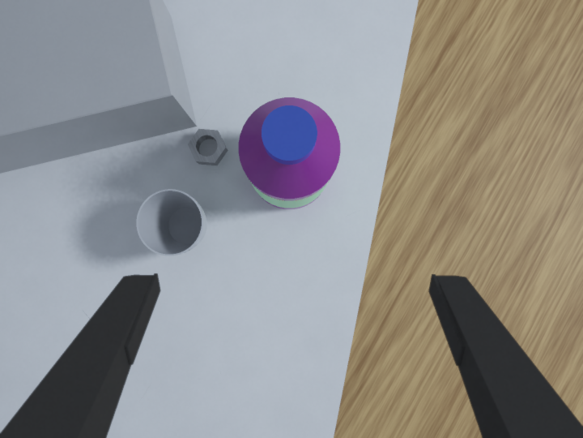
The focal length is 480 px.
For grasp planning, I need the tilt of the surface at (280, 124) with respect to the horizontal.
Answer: 0°
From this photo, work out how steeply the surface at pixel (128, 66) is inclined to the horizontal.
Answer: 0°
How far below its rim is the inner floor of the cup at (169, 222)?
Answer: 0.054 m
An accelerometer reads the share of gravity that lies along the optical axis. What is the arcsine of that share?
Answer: 87°
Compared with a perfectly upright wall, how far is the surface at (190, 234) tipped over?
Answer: 90°
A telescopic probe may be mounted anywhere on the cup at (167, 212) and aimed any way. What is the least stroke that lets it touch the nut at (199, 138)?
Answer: 0.032 m
